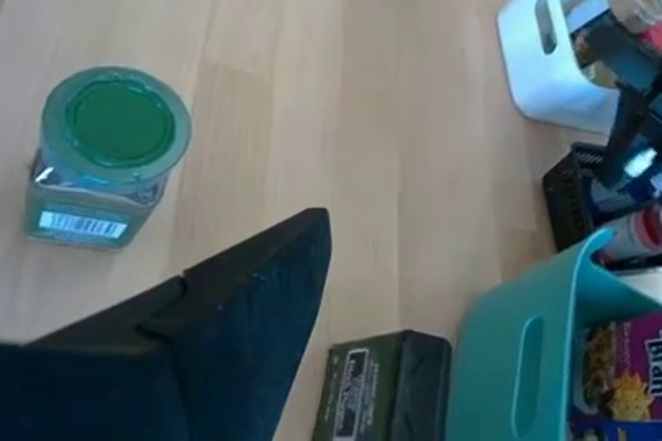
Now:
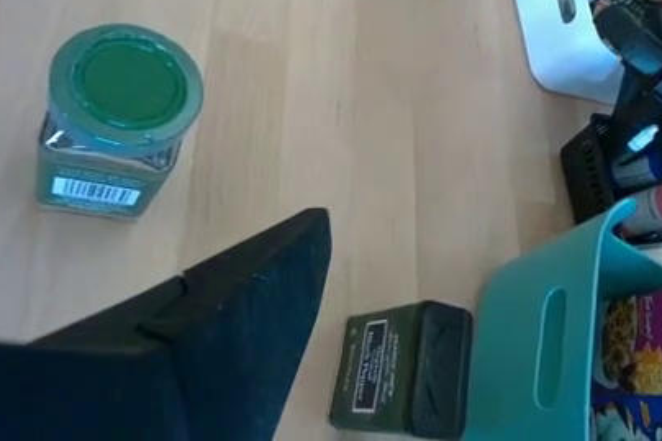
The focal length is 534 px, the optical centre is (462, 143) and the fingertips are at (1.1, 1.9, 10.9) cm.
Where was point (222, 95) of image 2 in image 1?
[209, 127]
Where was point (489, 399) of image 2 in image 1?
[467, 425]
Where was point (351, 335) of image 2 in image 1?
[333, 363]
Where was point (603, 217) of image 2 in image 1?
[582, 245]
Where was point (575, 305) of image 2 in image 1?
[553, 333]
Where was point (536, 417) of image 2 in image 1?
out of view
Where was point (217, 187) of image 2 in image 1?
[202, 218]
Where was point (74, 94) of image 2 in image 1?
[65, 133]
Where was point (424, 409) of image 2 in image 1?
[402, 438]
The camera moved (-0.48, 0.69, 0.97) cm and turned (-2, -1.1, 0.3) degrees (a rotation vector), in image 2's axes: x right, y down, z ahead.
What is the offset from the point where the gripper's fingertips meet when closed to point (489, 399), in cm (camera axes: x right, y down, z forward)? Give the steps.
Same point in image 1: (467, 425)
Lens distortion: small, but there's too little parallax to triangulate reliably
Estimated depth: about 30.2 cm
Right of the camera = (x - centre x) * depth / focal length = (489 - 462) * 30.2 / 534 = 1.5 cm
Down from the camera = (y - centre y) * depth / focal length = (399 - 143) * 30.2 / 534 = 14.5 cm
Offset = (right, down, depth) - fingertips = (1.5, 14.5, 30.2) - (1.1, 1.9, 10.9) = (0.4, 12.6, 19.3) cm
If I closed now, would that point be between the fingertips? no
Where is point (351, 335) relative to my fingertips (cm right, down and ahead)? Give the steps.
Same point in image 1: (333, 363)
Lens distortion: small
With the camera's turn undone = (333, 363) rotated by (2, 1.1, -0.3) degrees = (347, 341)
Shift in y = 341 - 335 = 6 px, too small to triangulate
Estimated depth: about 29.3 cm
Right of the camera = (x - centre x) * depth / focal length = (351 - 462) * 29.3 / 534 = -6.1 cm
Down from the camera = (y - centre y) * depth / focal length = (335 - 143) * 29.3 / 534 = 10.5 cm
Offset = (right, down, depth) - fingertips = (-6.1, 10.5, 29.3) - (1.1, 1.9, 10.9) = (-7.2, 8.6, 18.4) cm
If I closed now, would that point be between the fingertips? no
